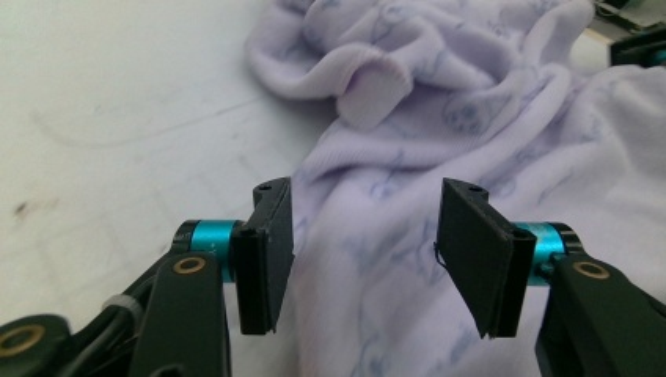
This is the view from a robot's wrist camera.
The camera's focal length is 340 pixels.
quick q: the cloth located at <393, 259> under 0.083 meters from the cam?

No.

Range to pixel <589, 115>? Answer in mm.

204

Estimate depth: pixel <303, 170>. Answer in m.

0.153

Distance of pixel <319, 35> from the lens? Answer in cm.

19.8

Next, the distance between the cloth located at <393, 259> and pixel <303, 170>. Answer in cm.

5.8

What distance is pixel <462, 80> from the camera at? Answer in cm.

17.5

